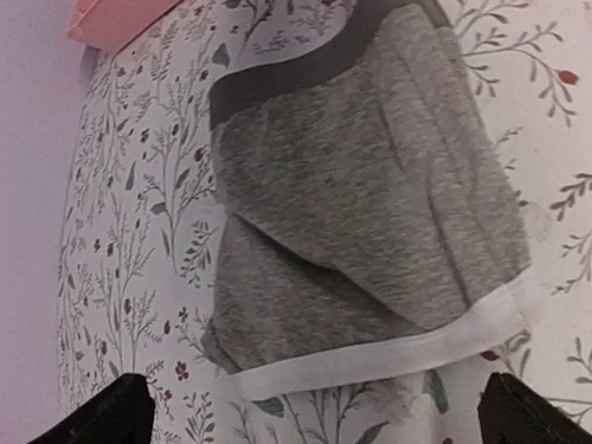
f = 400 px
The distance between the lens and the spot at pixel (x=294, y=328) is 202 mm.
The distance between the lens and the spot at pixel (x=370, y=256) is 183 mm.
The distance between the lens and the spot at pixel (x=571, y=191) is 147 mm.
